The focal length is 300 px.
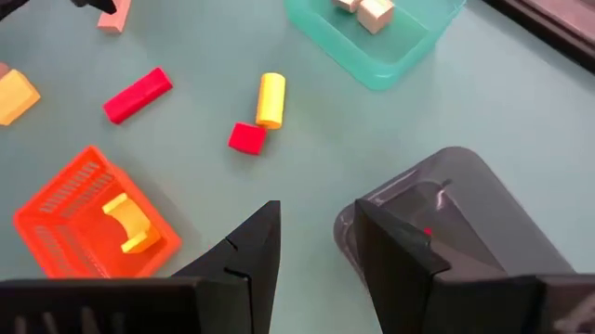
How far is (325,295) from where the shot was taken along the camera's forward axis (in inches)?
12.22

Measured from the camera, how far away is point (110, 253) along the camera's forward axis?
0.350 m

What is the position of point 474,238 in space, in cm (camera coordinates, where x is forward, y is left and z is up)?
(30.4, -18.1, -7.3)

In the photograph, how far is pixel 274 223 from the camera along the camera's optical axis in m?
0.087

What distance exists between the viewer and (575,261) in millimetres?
288

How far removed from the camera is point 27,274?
0.359 metres

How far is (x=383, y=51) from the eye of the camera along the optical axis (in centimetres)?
37.7

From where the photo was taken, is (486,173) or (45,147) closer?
(486,173)

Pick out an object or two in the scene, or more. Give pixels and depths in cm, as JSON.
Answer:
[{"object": "grey tray", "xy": [456, 199], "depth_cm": 31.4}]

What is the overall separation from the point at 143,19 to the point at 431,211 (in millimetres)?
468

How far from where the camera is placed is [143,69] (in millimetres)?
418

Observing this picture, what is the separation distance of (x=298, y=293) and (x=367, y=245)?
0.811 feet

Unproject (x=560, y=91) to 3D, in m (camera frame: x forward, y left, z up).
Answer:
(0.334, -0.294, 0.084)

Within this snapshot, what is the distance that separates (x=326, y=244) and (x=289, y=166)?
0.318ft

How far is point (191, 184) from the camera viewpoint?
0.363 metres

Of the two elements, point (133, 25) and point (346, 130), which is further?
point (133, 25)

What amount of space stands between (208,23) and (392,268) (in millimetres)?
441

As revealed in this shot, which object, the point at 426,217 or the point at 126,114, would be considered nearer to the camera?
the point at 426,217
